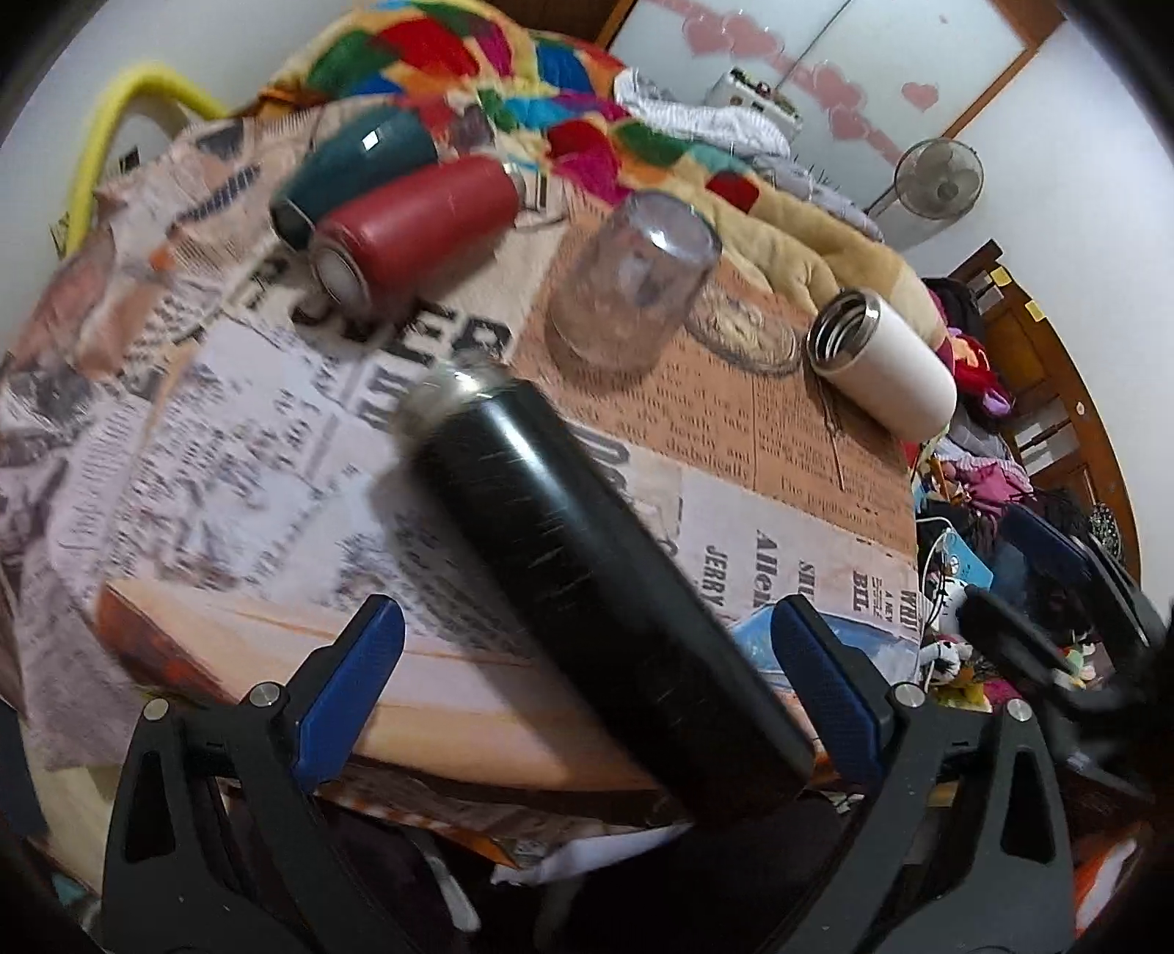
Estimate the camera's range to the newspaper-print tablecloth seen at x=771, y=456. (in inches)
10.6 inches.
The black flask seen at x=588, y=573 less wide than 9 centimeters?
Yes.
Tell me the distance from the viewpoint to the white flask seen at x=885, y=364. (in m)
0.275 meters.
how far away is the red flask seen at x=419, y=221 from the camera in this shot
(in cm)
17.6 centimeters.
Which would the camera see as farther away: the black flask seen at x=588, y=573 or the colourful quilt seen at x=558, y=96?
The colourful quilt.
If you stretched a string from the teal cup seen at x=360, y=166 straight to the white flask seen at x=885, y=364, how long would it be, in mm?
360 millimeters.
